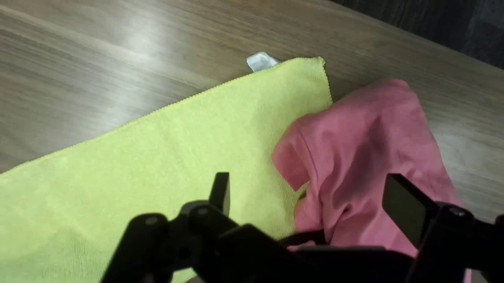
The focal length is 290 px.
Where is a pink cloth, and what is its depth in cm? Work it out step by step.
Position in the image: (357, 142)
Opposite edges: (295, 210), (439, 151)
Size in the image = √((439 − 295)² + (210 − 151)²) = 156 px
Real size ≈ 13.9 cm
Depth = focal length × real size ÷ size in the image = 290 × 13.9 ÷ 156 = 25.8 cm
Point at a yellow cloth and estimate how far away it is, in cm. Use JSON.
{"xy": [140, 170], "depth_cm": 26.7}
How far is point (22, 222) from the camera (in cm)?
25.6
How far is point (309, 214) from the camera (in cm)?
25.8
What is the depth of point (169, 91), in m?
0.269
